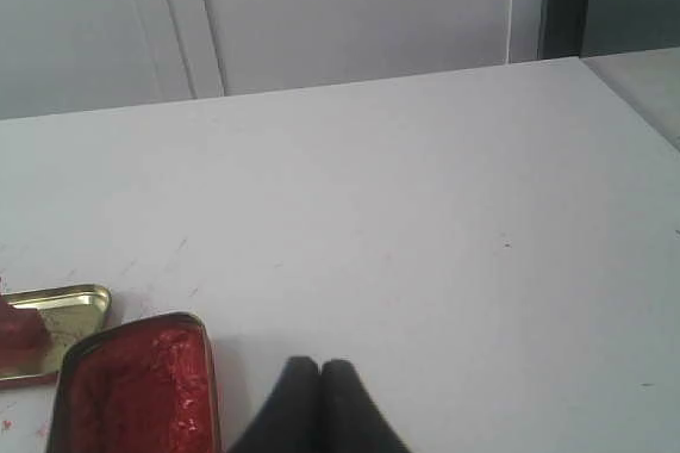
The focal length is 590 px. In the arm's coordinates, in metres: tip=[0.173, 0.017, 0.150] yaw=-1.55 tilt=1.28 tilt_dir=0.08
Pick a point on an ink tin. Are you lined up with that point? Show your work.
Ink tin: at (130, 423)
Going straight down, the gripper lands: below the image
Offset right in the image ≈ -0.131 m
Offset up in the image ≈ 0.121 m
Image right, in the arm's axes = (cos(yaw), sin(yaw)) = (cos(-1.55), sin(-1.55)) = (0.021, -1.000)
Image up, in the arm's axes = (-sin(yaw), cos(yaw)) = (1.000, 0.021)
Move = offset right × image right + offset up × image up = -0.131 × (0.021, -1.000) + 0.121 × (1.000, 0.021) = (0.118, 0.134) m
Target = tip + move = (0.173, 0.017) + (0.118, 0.134) = (0.291, 0.151) m
Distance to move = √(0.118² + 0.134²) = 0.179 m
Lined up (within 0.02 m)? 0.179 ≥ 0.02, so no
